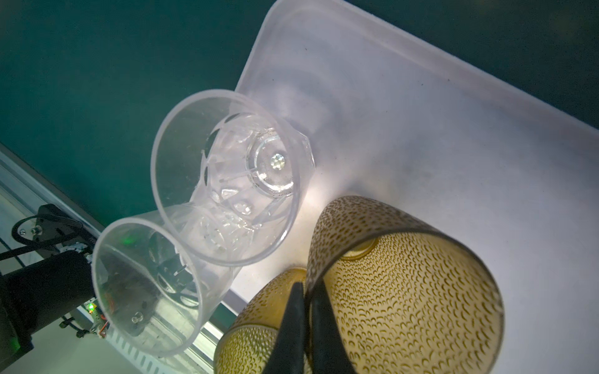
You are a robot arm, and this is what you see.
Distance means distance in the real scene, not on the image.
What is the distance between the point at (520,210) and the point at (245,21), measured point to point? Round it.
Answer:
25 cm
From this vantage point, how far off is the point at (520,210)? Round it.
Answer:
15 cm
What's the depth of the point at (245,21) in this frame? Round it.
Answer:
18 cm
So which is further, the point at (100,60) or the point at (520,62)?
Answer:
the point at (100,60)
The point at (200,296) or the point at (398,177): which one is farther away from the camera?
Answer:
the point at (398,177)
